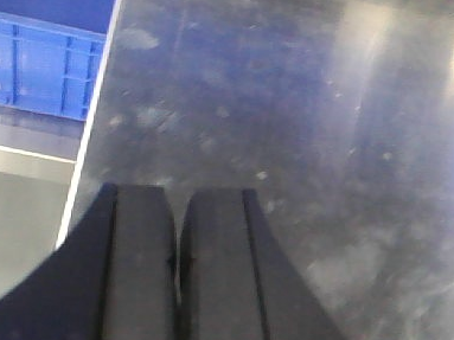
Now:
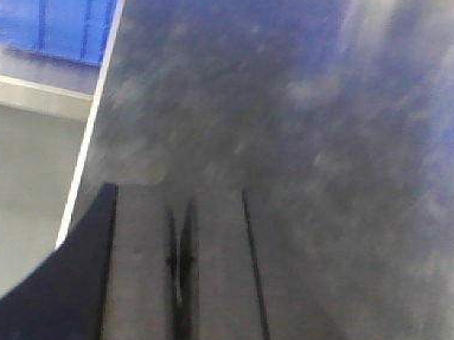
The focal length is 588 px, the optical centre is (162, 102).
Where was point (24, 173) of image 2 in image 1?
[4, 219]
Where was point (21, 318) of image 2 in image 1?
on the gripper
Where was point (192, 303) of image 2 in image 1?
on the gripper
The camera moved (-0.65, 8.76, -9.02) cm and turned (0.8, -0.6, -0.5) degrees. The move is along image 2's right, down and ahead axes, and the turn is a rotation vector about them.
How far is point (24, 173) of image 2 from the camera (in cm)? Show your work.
Match in image 1: (4, 219)
Lens distortion: small
Without the rotation = (4, 219) rotated by (-0.8, 0.6, 0.5) degrees = (9, 226)
Shift in y = 226 - 173 = 53 px
Pixels from centre = 226 - 102 = 124 px
Depth = (focal length · move down - pixels from centre · move ahead) / shift = (588 · 8.76 - 124 · (-9.02)) / 53 = (5150.88 - (-1118.48)) / 53 = 6269.36 / 53 = 118.3 cm
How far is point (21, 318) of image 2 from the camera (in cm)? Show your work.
Match in image 1: it moves with the camera, so can't triangulate
Estimated depth ≈ 7.6 cm
